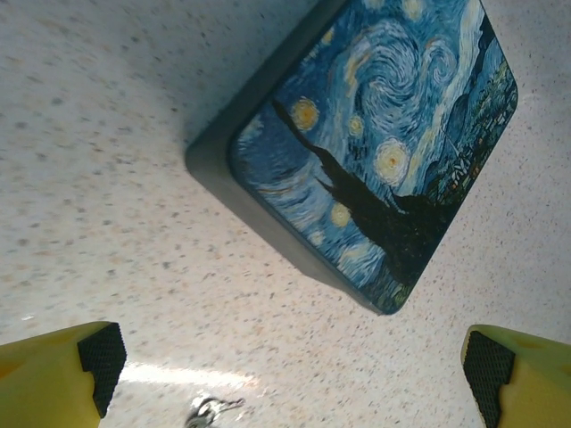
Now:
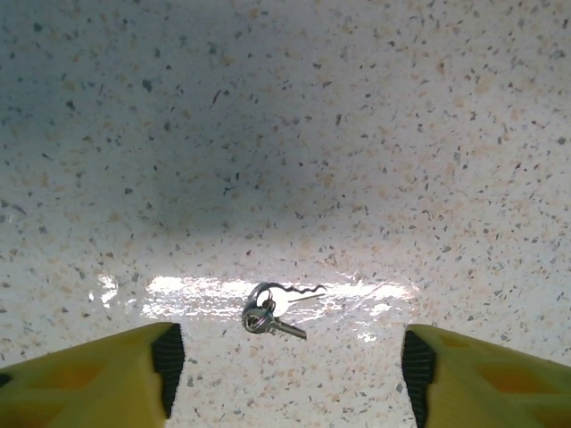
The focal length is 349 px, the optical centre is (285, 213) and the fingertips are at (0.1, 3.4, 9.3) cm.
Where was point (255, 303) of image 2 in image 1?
[197, 413]
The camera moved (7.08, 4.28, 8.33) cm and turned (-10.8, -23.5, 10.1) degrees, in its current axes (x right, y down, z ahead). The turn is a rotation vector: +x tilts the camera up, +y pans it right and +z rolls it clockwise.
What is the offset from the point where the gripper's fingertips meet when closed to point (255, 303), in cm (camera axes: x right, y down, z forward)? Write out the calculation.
Same point in image 1: (197, 413)
Lens distortion: small
With the camera's turn undone = (197, 413) rotated by (10.8, 23.5, -10.1) degrees = (371, 332)
Disparity in x = 371 - 255 = 116 px
Pixels from centre = 371 - 285 = 86 px
Depth = (focal length * move right - pixels from centre * move ahead) / disparity = (349 * 7.08 - 86 * 8.33) / 116 = (2470.92 - 716.38) / 116 = 1754.54 / 116 = 15.1 cm
Right of the camera = (x - centre x) * depth / focal length = (255 - 285) * 15.1 / 349 = -1.3 cm
Down from the camera = (y - centre y) * depth / focal length = (303 - 213) * 15.1 / 349 = 3.9 cm
From the fingertips = (right, down, depth) - fingertips = (-1.3, 3.9, 15.1) - (0.1, 3.4, 9.3) = (-1.4, 0.5, 5.8) cm
Would the fingertips close on that exact spot? no
